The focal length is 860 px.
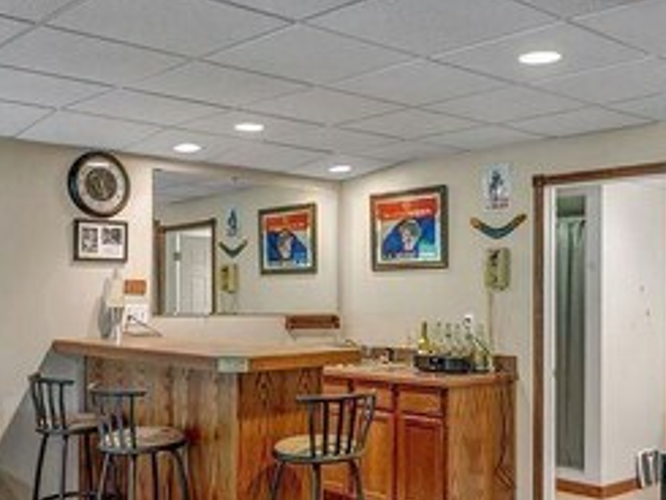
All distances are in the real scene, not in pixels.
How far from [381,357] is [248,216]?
1.70m

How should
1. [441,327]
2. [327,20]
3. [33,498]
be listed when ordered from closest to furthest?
[327,20] < [33,498] < [441,327]

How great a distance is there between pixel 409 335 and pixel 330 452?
2.37 metres

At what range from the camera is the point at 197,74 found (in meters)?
3.63

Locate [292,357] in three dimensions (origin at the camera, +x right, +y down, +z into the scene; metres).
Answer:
(-0.18, 0.49, 3.87)

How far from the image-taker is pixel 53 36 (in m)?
3.15

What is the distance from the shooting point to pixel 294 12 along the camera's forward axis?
286cm

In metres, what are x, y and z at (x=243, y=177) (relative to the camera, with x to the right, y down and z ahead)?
(-0.61, -0.48, 6.05)

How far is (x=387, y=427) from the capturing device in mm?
5168

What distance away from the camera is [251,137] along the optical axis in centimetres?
495

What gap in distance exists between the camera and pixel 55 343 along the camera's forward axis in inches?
202

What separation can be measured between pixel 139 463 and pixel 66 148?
6.35 feet

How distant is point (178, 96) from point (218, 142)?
1106mm

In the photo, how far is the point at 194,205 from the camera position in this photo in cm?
734

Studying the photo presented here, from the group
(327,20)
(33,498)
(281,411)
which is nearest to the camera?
(327,20)

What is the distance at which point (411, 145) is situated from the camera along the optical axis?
207 inches

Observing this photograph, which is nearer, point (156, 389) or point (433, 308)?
point (156, 389)

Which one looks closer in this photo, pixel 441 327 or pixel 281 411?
pixel 281 411

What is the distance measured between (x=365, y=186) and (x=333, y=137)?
4.51 ft

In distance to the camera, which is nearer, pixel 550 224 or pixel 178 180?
pixel 550 224

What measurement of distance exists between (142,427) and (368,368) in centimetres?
174

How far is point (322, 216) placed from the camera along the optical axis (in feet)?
21.4

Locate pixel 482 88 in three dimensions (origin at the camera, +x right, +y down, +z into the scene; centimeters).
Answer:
(67, -71, 384)
